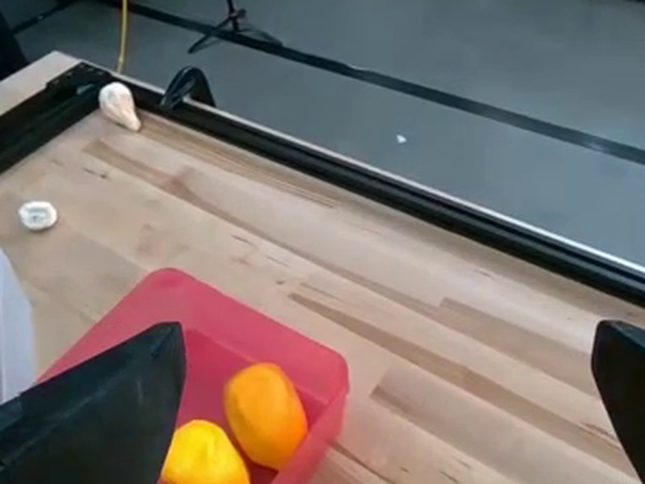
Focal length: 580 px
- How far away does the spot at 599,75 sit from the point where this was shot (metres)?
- 2.287 m or so.
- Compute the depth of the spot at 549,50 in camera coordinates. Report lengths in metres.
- The spot at 549,50 sits about 2.457 m away.
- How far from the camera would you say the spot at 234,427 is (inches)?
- That's 15.4 in.
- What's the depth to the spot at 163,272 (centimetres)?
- The spot at 163,272 sits about 45.8 cm away.
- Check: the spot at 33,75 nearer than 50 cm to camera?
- nope
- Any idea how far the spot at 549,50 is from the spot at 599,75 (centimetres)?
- Around 26.7 cm, point to point.
